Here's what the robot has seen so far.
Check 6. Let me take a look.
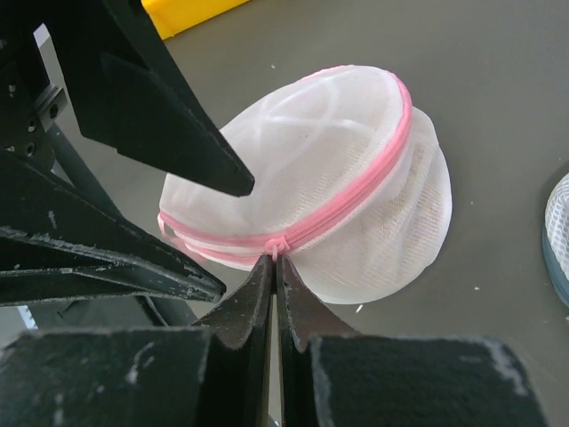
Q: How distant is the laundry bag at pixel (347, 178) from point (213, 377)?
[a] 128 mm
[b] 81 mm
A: a
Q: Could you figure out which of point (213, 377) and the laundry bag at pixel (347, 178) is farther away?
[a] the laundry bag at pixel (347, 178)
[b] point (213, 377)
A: a
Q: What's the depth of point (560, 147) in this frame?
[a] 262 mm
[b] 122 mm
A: a
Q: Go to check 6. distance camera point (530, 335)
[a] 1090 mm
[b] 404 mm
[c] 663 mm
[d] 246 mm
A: d
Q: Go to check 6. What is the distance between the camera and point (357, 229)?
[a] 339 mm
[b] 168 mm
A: b
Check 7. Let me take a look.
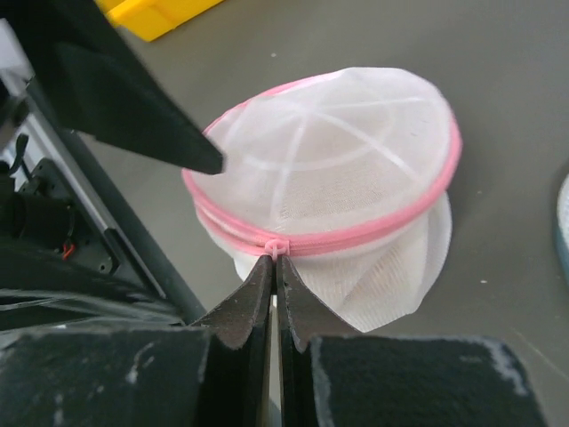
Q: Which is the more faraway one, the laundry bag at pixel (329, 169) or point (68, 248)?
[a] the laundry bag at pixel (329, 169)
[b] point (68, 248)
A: b
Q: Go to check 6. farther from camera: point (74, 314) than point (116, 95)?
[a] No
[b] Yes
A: b
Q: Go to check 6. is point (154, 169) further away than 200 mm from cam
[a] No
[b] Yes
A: b
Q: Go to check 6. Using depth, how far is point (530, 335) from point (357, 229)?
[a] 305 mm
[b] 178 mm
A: b
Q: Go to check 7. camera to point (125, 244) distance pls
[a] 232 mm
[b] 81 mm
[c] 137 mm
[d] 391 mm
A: d
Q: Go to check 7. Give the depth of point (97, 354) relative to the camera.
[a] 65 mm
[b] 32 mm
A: b
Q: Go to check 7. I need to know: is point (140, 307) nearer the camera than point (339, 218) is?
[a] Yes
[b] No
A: a
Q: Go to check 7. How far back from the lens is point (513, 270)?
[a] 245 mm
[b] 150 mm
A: a
